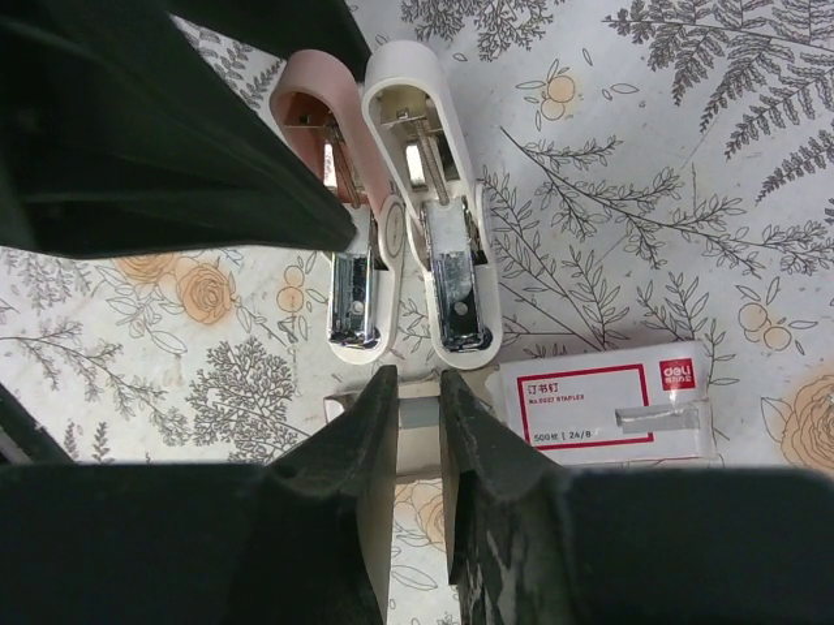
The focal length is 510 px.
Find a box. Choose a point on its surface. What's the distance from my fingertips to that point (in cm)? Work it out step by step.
Where the fingertips would meet: pixel (419, 382), depth ≈ 14.9 cm
Box: pixel (623, 404), depth ≈ 17.3 cm
Ahead = object depth − fingertip depth = 17.3 − 14.9 = 2.4 cm
Right of the fingertips ≈ 6.9 cm
Down from the fingertips ≈ 1.1 cm
Distance = √(ahead² + right² + down²) = √(2.4² + 6.9² + 1.1²) = 7.4 cm
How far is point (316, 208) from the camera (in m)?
0.134
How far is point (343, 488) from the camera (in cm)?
6.4
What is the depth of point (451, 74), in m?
0.196
